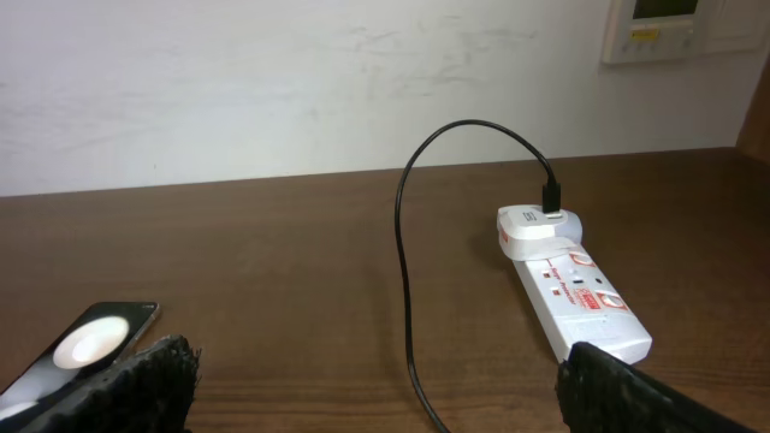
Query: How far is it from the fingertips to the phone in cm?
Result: 34.9
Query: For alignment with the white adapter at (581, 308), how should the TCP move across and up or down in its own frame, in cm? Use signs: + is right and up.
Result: [15.4, -11.9]
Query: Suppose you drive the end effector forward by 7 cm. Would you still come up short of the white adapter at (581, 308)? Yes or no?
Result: Yes.
